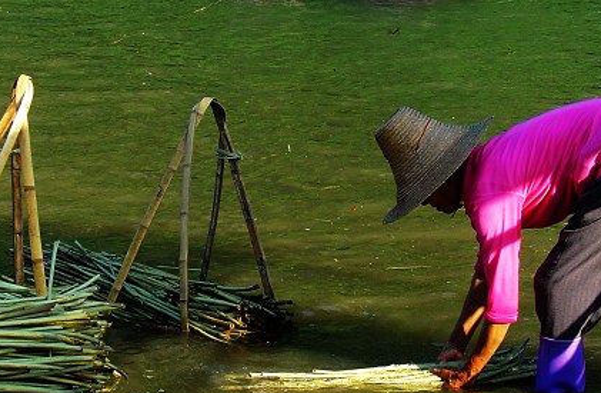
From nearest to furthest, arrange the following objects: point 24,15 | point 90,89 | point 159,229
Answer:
point 159,229
point 90,89
point 24,15

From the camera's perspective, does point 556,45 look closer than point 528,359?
No

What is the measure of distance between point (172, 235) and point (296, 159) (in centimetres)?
118

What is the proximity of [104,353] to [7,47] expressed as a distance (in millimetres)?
5396

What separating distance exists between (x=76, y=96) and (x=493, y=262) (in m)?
4.59

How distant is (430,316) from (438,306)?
10cm

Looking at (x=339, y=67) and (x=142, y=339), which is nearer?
(x=142, y=339)

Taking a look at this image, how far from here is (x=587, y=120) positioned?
394 cm

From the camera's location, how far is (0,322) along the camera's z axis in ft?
12.3

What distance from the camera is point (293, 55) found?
8.87 metres

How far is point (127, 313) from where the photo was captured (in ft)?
15.4

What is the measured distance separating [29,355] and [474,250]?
2.44 metres

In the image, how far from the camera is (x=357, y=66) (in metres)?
8.58

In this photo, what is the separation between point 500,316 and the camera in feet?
12.4

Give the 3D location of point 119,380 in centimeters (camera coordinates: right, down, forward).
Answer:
(-63, 64, 431)

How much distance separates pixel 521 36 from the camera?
30.5 ft

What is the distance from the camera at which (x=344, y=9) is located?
10.2 meters

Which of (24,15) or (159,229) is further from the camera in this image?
(24,15)

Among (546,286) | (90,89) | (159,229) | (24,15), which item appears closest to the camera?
(546,286)

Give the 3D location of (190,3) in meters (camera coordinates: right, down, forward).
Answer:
(-0.91, -1.59, 10.33)

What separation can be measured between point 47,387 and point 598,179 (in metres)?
1.80

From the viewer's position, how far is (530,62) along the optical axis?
8607 mm

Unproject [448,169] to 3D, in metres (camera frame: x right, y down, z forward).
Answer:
(0.46, -0.08, 3.89)
